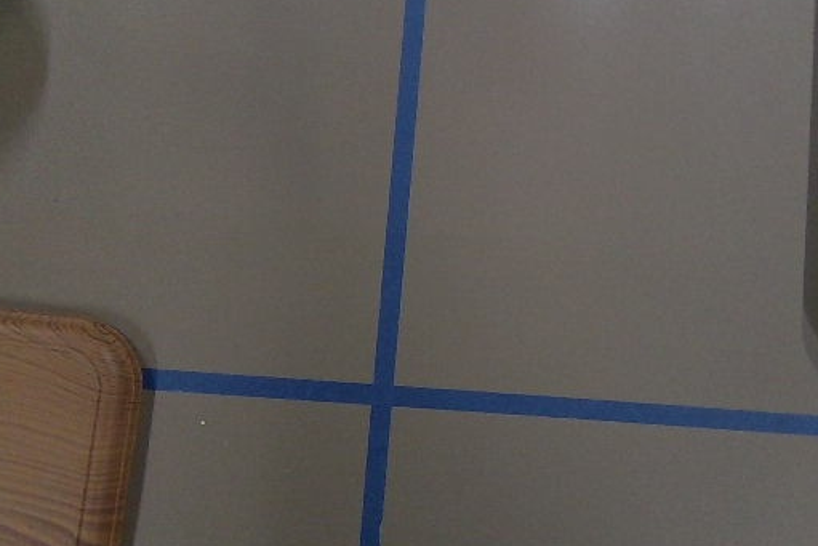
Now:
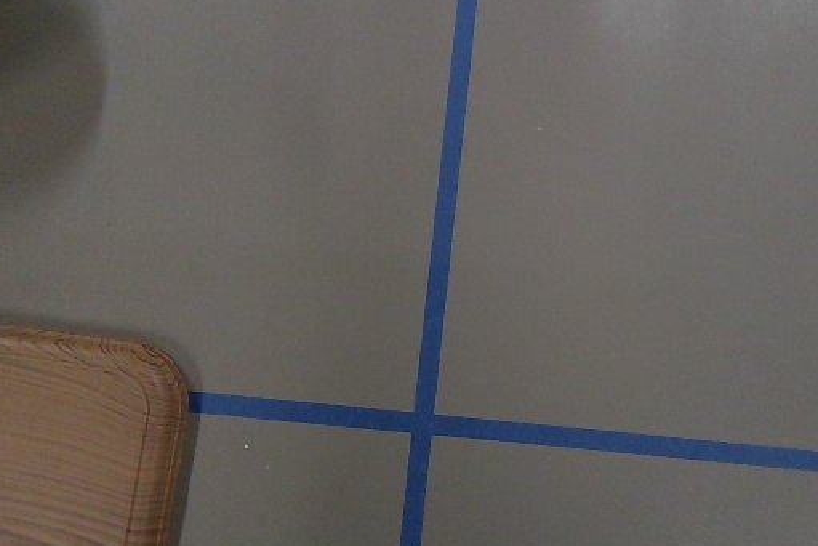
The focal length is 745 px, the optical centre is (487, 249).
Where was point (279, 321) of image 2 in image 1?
[233, 295]
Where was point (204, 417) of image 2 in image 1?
[159, 394]
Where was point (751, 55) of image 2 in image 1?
[708, 15]
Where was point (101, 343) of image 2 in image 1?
[51, 321]
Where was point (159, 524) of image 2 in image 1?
[115, 503]
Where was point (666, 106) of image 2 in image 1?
[623, 69]
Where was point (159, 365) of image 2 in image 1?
[110, 342]
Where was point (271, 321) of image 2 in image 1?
[225, 295]
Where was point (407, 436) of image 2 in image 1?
[367, 408]
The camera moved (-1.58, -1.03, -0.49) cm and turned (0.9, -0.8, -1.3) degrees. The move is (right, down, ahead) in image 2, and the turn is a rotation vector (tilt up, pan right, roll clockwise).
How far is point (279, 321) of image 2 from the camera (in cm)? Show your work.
Same point in image 1: (233, 295)
Lens distortion: small
Corrected for the turn = (233, 295) rotated by (-0.9, 0.8, 1.3) degrees = (243, 301)
Parallax in x = 243 − 279 = -36 px
Pixels from centre = 243 − 487 = -244 px
Depth = (focal length × move right − pixels from centre × move ahead) / parallax = (745 × (-1.58) − (-244) × (-0.49)) / (-36) = (-1177.1 − 119.56) / (-36) = -1296.66 / (-36) = 36.0 cm
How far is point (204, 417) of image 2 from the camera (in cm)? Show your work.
Same point in image 1: (159, 394)
Lens distortion: small
Corrected for the turn = (159, 394) rotated by (-0.9, 0.8, 1.3) degrees = (167, 398)
Parallax in x = 167 − 204 = -37 px
Pixels from centre = 167 − 487 = -320 px
Depth = (focal length × move right − pixels from centre × move ahead) / parallax = (745 × (-1.58) − (-320) × (-0.49)) / (-37) = (-1177.1 − 156.8) / (-37) = -1333.9 / (-37) = 36.1 cm
